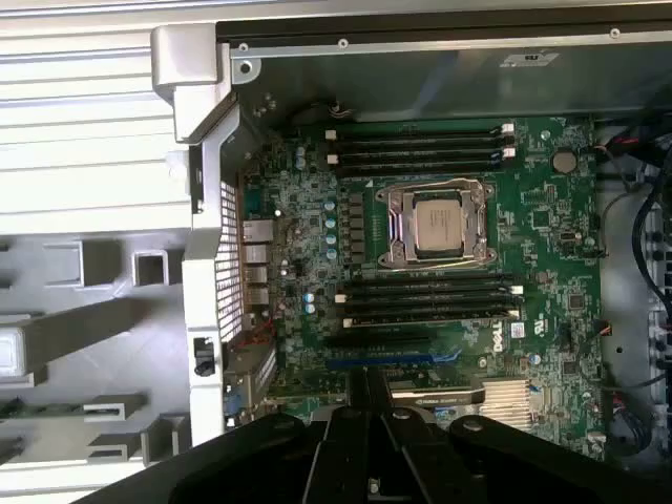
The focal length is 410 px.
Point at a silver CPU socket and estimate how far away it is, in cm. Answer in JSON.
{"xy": [437, 217], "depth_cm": 35.0}
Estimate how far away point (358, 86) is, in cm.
28.1
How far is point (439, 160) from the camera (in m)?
0.355
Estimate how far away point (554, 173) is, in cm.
35.5
